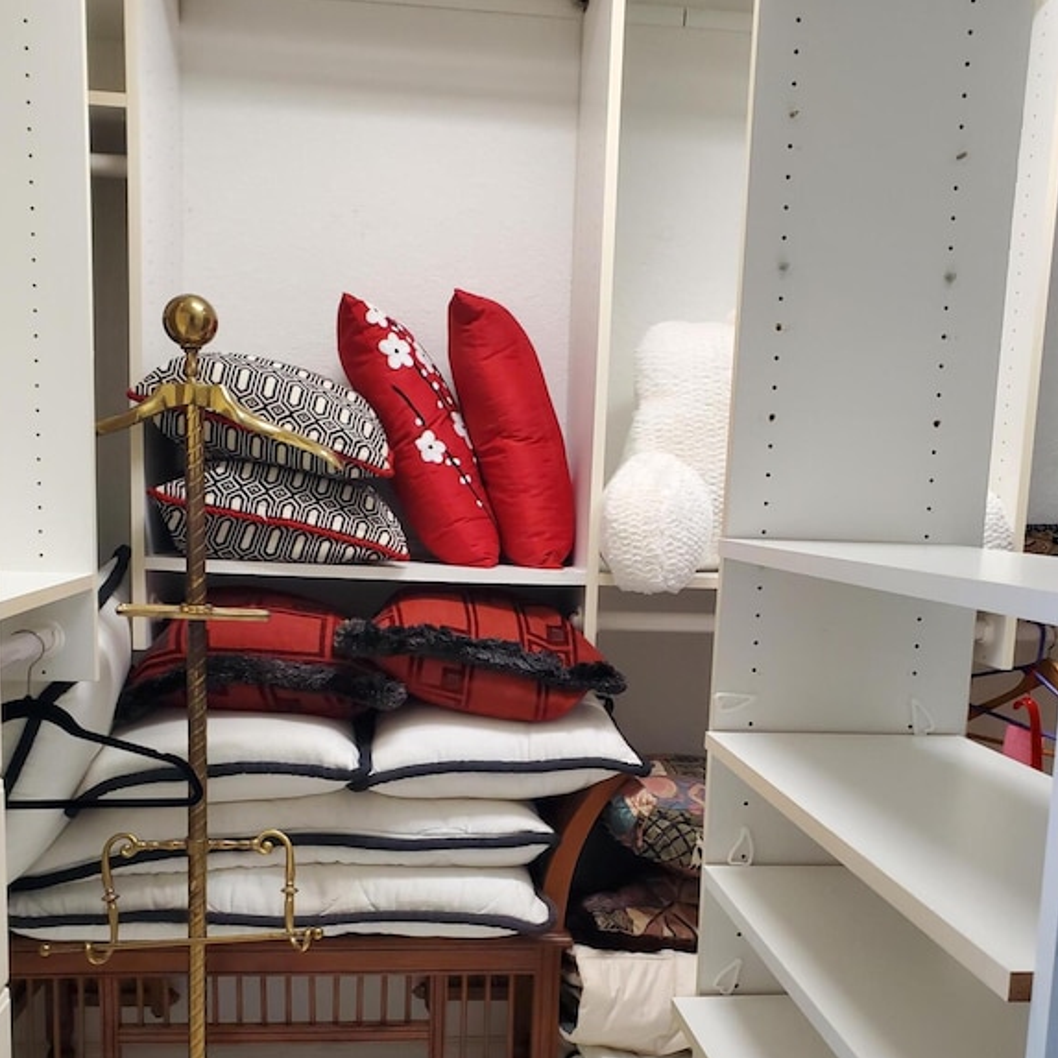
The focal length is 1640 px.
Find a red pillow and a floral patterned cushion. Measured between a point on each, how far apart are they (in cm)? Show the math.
Red pillow: at (480, 654), depth ~ 243.1 cm
Floral patterned cushion: at (420, 434), depth ~ 255.3 cm
Gap across the image ~ 35.8 cm
Depth gap = 255.3 - 243.1 = 12.2 cm
Distance = sqrt(gap across the image**2 + depth gap**2) = sqrt(35.8**2 + 12.2**2) = 37.8 cm
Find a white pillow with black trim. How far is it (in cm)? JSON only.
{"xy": [312, 903], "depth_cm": 244.7}
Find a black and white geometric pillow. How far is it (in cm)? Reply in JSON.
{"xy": [283, 410], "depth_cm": 241.2}
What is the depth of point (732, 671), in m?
1.971
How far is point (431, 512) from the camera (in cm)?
256.6
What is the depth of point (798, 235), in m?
1.903
